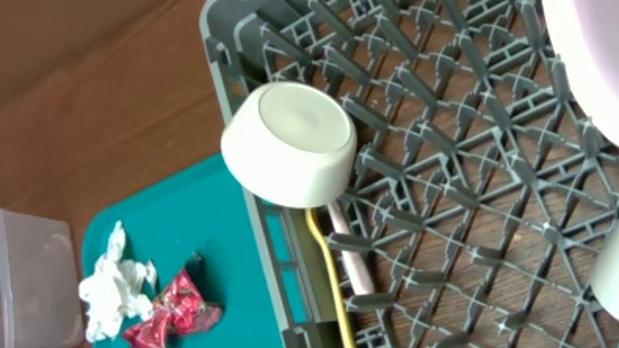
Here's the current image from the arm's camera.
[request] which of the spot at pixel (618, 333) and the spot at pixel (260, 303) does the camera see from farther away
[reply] the spot at pixel (260, 303)
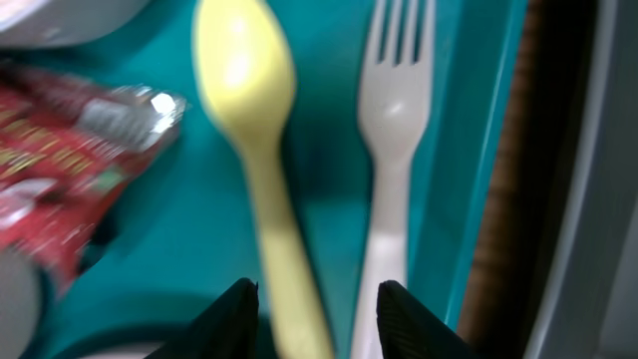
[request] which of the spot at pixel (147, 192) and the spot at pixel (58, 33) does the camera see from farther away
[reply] the spot at pixel (147, 192)
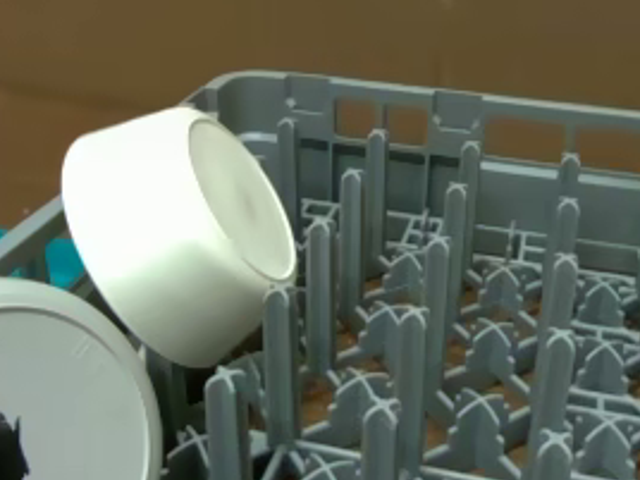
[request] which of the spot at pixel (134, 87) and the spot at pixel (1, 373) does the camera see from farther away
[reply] the spot at pixel (134, 87)
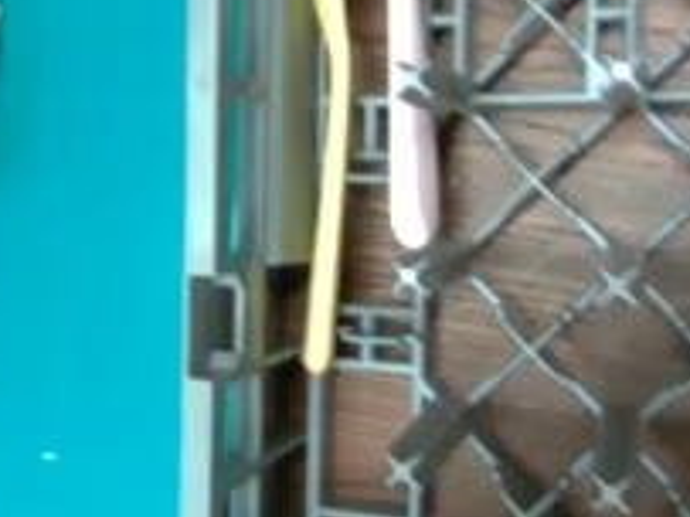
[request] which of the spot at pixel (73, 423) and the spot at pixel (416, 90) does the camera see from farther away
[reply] the spot at pixel (73, 423)
